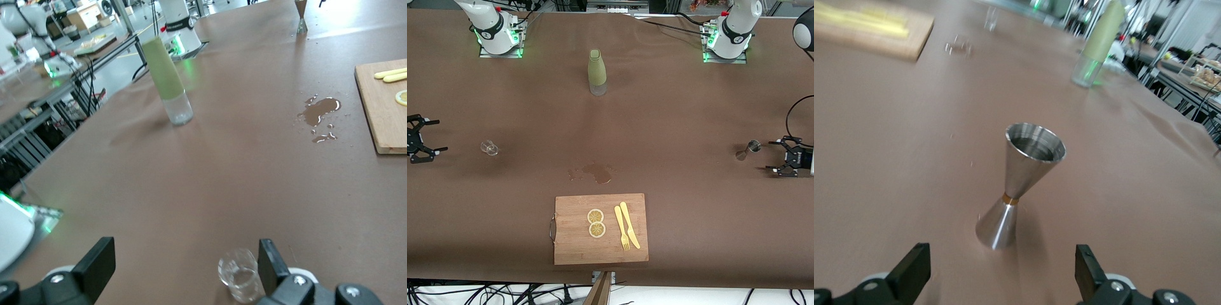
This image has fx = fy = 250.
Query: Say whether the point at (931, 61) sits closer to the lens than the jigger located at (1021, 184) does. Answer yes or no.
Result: No
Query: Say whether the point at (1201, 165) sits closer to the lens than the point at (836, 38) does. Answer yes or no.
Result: No
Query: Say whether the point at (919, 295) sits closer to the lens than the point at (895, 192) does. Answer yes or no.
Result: Yes
